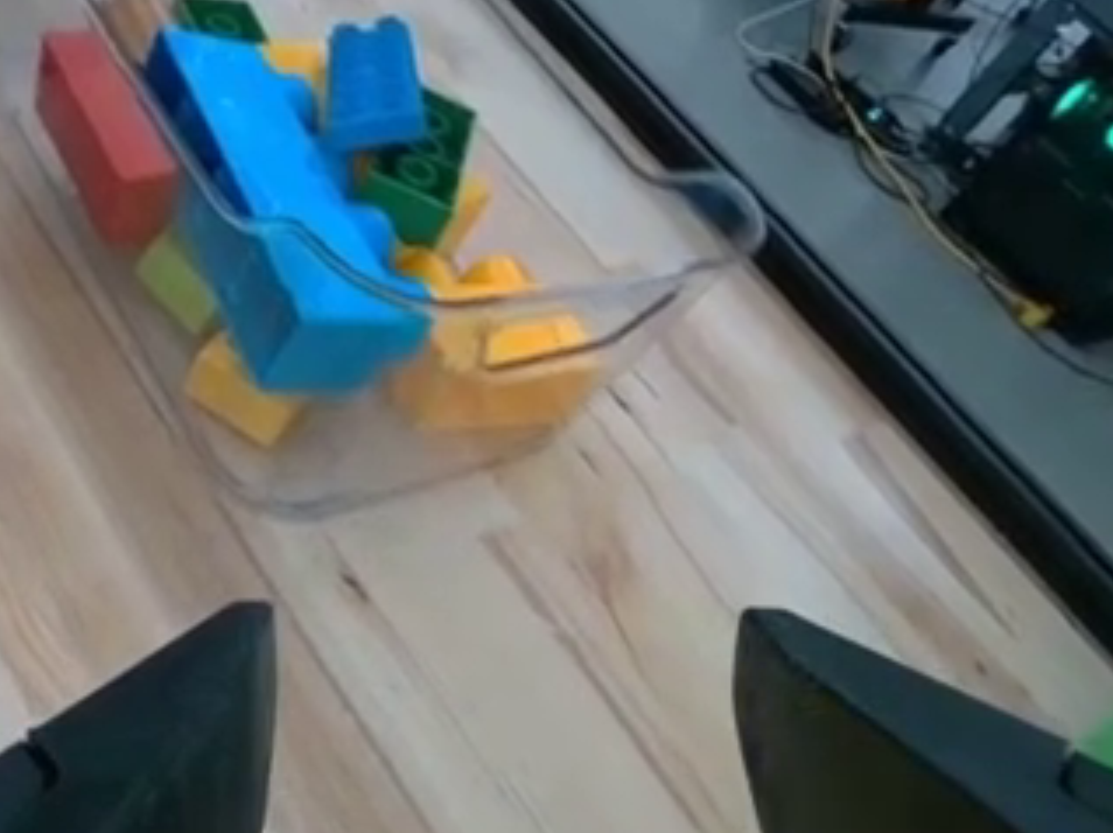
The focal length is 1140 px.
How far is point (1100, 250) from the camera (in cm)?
258.3
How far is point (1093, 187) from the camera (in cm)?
258.3
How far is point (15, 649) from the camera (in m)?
0.29
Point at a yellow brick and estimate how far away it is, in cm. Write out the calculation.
Position in the image: (250, 411)
Endpoints: (198, 358), (284, 429)
Size in pixels = sqrt((284 - 198)**2 + (429 - 358)**2) = 112 px
Actual size ~ 3.4 cm
Distance = focal length * actual size / size in pixels = 1140 * 3.4 / 112 = 34.6 cm
